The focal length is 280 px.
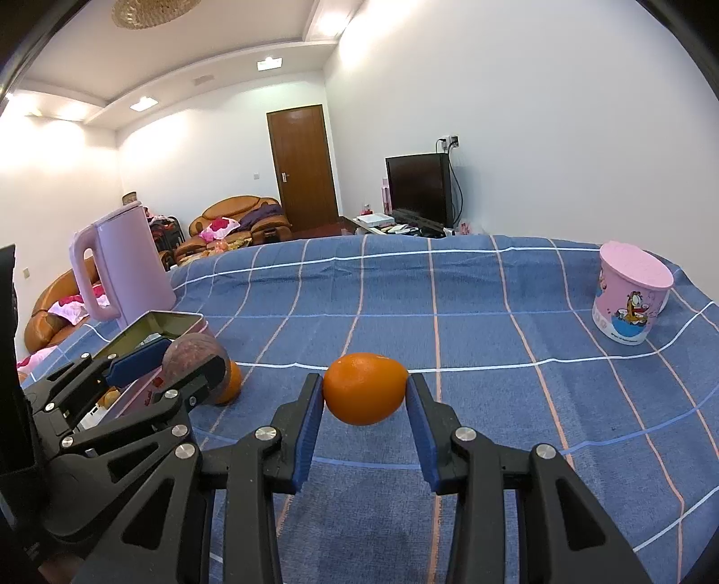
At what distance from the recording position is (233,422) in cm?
19.4

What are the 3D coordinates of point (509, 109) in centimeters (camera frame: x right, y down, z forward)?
(66.7, -90.7, 87.1)

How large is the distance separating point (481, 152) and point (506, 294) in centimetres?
127.1

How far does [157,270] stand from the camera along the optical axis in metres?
0.397

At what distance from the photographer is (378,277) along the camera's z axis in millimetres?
345

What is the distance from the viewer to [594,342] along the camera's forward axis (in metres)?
0.208

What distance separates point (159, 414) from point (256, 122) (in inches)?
176.90

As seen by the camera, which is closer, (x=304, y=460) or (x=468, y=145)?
(x=304, y=460)

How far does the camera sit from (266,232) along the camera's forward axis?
3023 millimetres

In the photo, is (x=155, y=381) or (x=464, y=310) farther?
(x=464, y=310)

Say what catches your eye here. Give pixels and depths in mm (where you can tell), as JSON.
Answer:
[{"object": "pink cartoon cup", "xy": [632, 292]}, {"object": "blue checked cloth", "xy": [450, 315], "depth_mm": 294}]

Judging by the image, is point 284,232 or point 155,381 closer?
point 155,381

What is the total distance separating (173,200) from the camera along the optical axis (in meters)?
3.233

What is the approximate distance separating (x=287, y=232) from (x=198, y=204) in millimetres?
1735

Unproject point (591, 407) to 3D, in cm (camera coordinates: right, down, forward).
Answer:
(17.8, 7.6, 14.9)

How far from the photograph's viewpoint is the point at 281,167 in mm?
3659

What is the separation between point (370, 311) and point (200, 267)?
34.3 centimetres

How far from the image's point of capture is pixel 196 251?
2.810 metres
